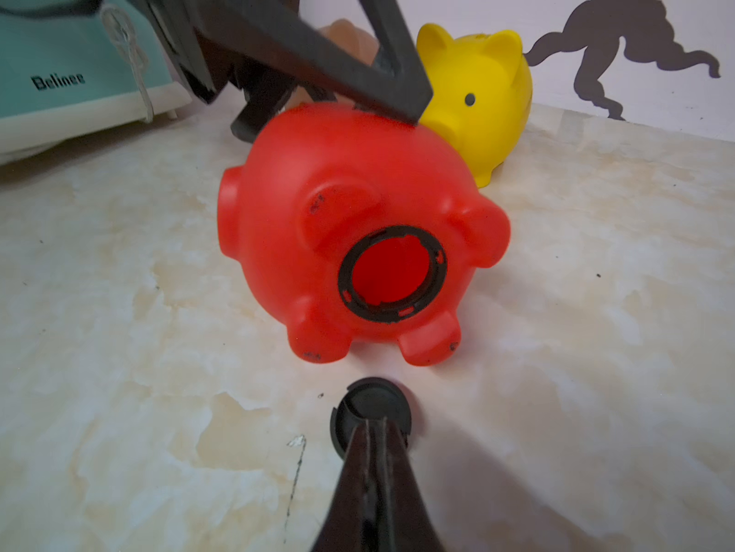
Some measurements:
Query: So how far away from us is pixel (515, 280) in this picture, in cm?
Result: 20.3 cm.
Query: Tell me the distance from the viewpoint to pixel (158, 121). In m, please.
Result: 0.440 m.
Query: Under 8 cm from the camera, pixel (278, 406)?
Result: No.
